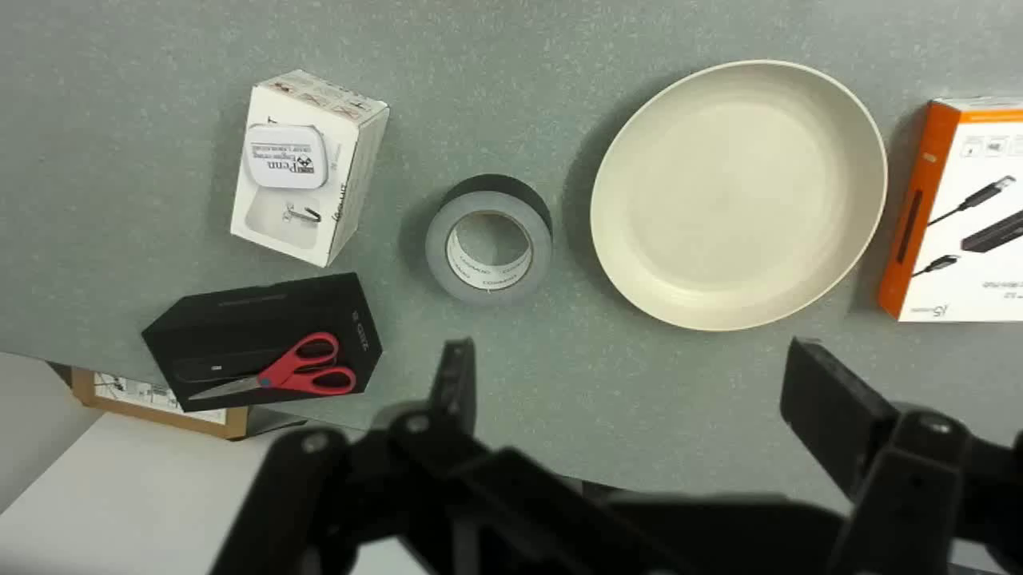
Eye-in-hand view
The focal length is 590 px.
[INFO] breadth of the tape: 5 in
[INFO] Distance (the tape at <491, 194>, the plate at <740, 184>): 9 in
